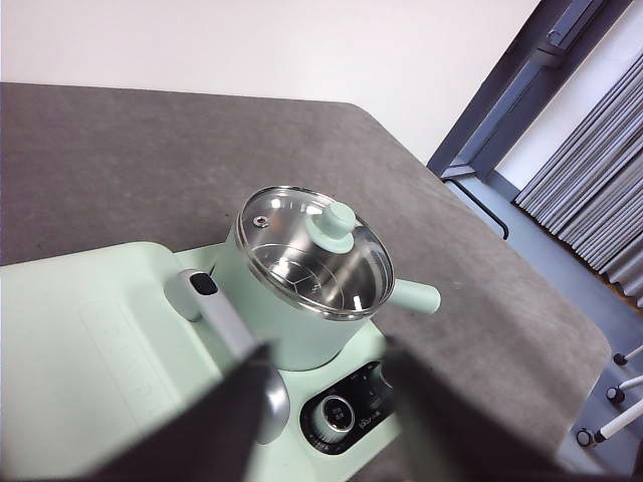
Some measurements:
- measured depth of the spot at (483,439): 7.4 centimeters
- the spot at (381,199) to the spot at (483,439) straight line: 79.4 centimeters
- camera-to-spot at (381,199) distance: 85.6 centimeters
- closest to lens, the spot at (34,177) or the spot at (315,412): the spot at (315,412)
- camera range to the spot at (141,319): 34.4 centimeters
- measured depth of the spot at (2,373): 27.6 centimeters
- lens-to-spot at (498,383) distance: 63.1 centimeters
